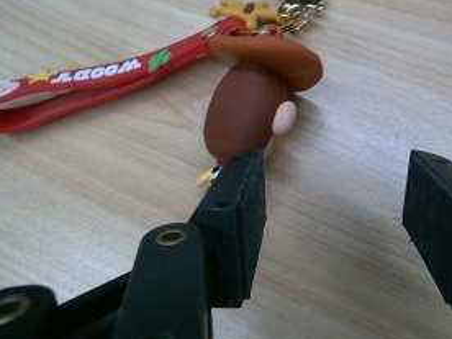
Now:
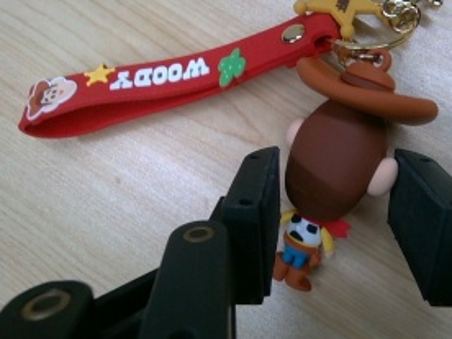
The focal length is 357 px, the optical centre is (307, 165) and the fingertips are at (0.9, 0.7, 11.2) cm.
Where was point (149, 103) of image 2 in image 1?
[86, 96]
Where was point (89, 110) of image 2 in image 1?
[28, 106]
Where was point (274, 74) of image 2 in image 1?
[198, 71]
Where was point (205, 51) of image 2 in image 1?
[139, 56]
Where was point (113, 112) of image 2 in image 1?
[52, 105]
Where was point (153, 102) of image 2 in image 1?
[89, 94]
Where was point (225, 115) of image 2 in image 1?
[155, 107]
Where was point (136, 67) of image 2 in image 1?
[77, 70]
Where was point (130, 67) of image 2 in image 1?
[71, 70]
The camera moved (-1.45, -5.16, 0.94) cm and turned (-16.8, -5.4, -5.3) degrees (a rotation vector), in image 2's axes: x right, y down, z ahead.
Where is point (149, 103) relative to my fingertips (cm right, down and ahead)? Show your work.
Match in image 1: (86, 96)
Lens distortion: small
With the camera's turn undone = (86, 96) rotated by (16.8, 5.4, 5.3) degrees = (121, -36)
Disparity in y = -36 - 103 = -139 px
Pixels from centre = -36 - 165 = -201 px
Depth = (focal length * move down - pixels from centre * move ahead) / disparity = (357 * (-5.16) - (-201) * 0.94) / (-139) = (-1842.12 - (-188.94)) / (-139) = -1653.18 / (-139) = 11.9 cm
Right of the camera = (x - centre x) * depth / focal length = (149 - 307) * 11.9 / 357 = -5.3 cm
Down from the camera = (y - centre y) * depth / focal length = (103 - 165) * 11.9 / 357 = -2.1 cm
From the fingertips = (right, down, depth) - fingertips = (-5.3, -2.1, 11.9) - (0.9, 0.7, 11.2) = (-6.2, -2.8, 0.7) cm
Would closing now pinch that exact spot? no
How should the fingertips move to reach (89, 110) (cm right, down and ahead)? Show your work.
Match in image 1: (28, 106)
Lens distortion: small
With the camera's turn undone = (28, 106) rotated by (16.8, 5.4, 5.3) degrees = (65, -28)
Disparity in y = -28 - 110 = -138 px
Pixels from centre = -28 - 165 = -193 px
Depth = (focal length * move down - pixels from centre * move ahead) / disparity = (357 * (-5.16) - (-193) * 0.94) / (-138) = (-1842.12 - (-181.42)) / (-138) = -1660.7 / (-138) = 12.0 cm
Right of the camera = (x - centre x) * depth / focal length = (89 - 307) * 12.0 / 357 = -7.3 cm
Down from the camera = (y - centre y) * depth / focal length = (110 - 165) * 12.0 / 357 = -1.8 cm
From the fingertips = (right, down, depth) - fingertips = (-7.3, -1.8, 12.0) - (0.9, 0.7, 11.2) = (-8.2, -2.5, 0.8) cm
Would closing now pinch that exact spot? no
